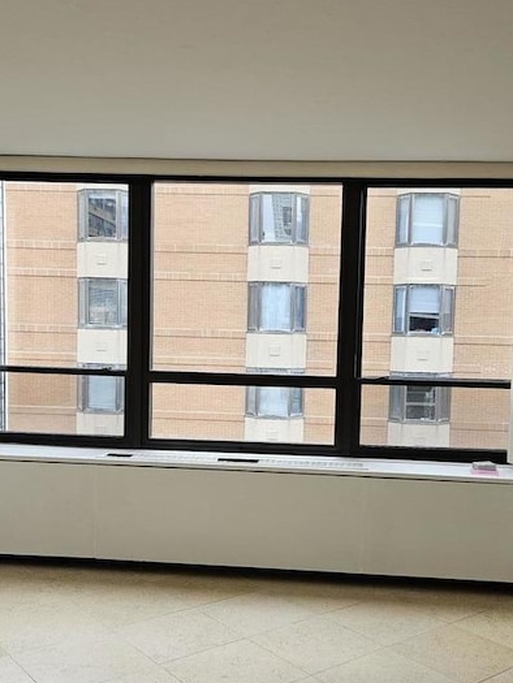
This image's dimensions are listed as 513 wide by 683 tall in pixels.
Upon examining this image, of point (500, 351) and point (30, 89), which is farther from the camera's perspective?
point (500, 351)

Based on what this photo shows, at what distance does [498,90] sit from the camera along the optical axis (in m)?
2.98

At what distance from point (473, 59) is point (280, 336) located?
2.36 metres

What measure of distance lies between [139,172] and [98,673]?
2807 mm

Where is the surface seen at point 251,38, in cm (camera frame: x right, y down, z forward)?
(-1, -102, 258)

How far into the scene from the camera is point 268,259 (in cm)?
469

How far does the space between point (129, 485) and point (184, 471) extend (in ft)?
1.13

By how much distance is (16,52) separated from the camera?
2.86m

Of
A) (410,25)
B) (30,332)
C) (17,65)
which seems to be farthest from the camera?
(30,332)

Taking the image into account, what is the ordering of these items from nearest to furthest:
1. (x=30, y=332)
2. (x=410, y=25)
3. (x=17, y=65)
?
1. (x=410, y=25)
2. (x=17, y=65)
3. (x=30, y=332)

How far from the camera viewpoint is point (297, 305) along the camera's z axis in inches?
184

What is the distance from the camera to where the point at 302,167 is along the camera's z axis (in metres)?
4.41

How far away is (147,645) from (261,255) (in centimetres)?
240

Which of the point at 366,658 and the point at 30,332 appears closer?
the point at 366,658

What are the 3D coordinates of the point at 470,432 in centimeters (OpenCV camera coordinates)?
(133, 57, 450)

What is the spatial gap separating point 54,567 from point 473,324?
2945mm

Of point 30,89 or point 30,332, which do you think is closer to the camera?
point 30,89

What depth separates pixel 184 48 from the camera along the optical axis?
2.71 metres

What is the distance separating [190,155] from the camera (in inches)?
174

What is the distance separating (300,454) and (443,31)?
2.84m

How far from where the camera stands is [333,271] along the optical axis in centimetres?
462

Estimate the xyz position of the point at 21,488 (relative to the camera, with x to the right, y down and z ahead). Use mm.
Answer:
(-1393, 880, 4479)

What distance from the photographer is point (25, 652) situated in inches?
131
